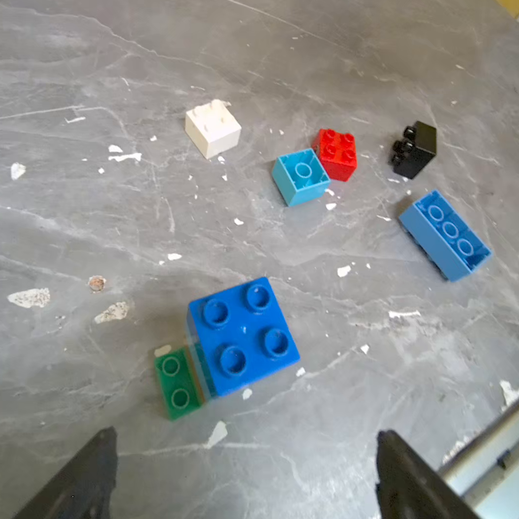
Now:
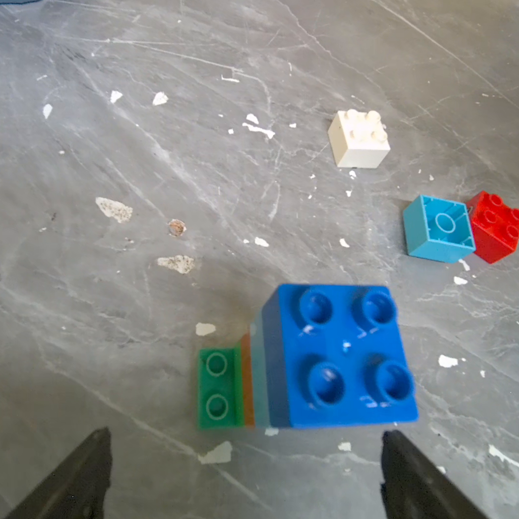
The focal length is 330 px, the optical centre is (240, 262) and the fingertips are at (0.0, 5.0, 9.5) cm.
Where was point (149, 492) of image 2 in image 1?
[180, 494]
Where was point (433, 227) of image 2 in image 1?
[296, 178]
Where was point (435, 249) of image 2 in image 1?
[304, 194]
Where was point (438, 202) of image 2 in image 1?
[292, 156]
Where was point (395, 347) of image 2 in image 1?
[276, 317]
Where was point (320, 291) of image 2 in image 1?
[217, 299]
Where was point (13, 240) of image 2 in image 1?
out of view
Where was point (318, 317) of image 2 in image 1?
[220, 317]
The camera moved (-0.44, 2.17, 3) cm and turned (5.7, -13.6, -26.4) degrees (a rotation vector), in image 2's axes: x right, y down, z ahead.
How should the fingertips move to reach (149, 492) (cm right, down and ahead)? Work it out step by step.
Match in image 1: (180, 494)
Lens distortion: small
Without the rotation = (180, 494) rotated by (-5.7, 13.6, 26.4) degrees = (149, 496)
Shift in y = 496 − 492 = 4 px, too small to triangulate
Depth by eye ≈ 14.1 cm
Right of the camera ≈ -3.9 cm
Down from the camera ≈ 9.2 cm
Offset = (right, down, depth) − fingertips = (-3.9, 9.2, 14.1) − (0.0, 5.0, 9.5) = (-3.9, 4.2, 4.6) cm
Would the fingertips close on that exact spot? no
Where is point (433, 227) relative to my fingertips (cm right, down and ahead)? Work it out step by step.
Match in image 1: (296, 178)
Lens distortion: small, but non-square pixels can throw off triangulation
Depth by eye ≈ 20.3 cm
Right of the camera ≈ 11.9 cm
Down from the camera ≈ -2.0 cm
Offset = (right, down, depth) − fingertips = (11.9, -2.0, 20.3) − (0.0, 5.0, 9.5) = (11.9, -7.0, 10.8) cm
Would the fingertips close on that exact spot? no
